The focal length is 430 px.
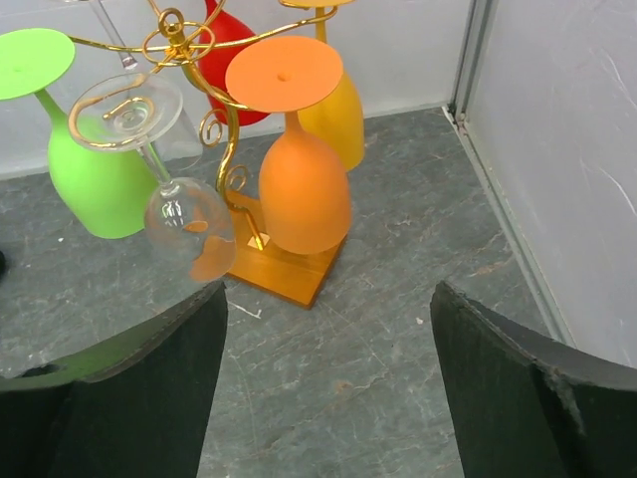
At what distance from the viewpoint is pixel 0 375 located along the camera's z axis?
1.789 ft

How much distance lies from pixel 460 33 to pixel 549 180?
0.282m

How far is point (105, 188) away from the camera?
37.4 centimetres

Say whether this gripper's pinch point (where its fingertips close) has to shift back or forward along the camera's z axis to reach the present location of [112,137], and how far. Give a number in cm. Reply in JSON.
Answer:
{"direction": "forward", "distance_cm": 10.8}

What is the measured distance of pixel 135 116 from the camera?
10.47 inches

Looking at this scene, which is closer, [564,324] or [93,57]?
[564,324]

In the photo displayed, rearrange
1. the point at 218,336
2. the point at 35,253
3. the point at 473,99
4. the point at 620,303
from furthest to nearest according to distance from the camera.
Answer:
the point at 473,99
the point at 35,253
the point at 620,303
the point at 218,336

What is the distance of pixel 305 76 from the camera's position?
0.891ft

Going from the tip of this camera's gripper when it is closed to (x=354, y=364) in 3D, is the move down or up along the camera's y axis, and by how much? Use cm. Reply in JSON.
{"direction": "down", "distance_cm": 13.2}

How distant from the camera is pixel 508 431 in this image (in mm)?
84

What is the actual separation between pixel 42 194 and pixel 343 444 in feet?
2.006

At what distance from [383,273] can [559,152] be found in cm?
26.0

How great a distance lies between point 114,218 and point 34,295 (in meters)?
0.308

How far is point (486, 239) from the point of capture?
0.582 metres

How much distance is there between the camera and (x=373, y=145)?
27.44 inches

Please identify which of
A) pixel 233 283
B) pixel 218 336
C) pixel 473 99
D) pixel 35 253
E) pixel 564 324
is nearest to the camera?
pixel 218 336

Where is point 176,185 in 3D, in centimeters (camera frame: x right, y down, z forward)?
(-10.8, -4.1, 33.4)

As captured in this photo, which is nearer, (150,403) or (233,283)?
(150,403)

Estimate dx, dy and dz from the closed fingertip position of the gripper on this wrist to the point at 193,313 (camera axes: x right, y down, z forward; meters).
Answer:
(-0.036, 0.002, -0.036)

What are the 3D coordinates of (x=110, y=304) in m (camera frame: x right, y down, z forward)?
(-0.278, 0.088, 0.585)

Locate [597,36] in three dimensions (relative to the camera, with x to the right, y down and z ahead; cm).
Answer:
(27.2, -19.7, 40.6)

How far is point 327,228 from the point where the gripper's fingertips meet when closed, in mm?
228

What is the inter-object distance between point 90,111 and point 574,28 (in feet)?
1.520

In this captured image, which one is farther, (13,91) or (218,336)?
(13,91)

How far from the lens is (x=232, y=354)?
1.739 feet

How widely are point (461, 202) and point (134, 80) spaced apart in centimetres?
47.2

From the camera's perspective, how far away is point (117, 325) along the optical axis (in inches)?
22.35
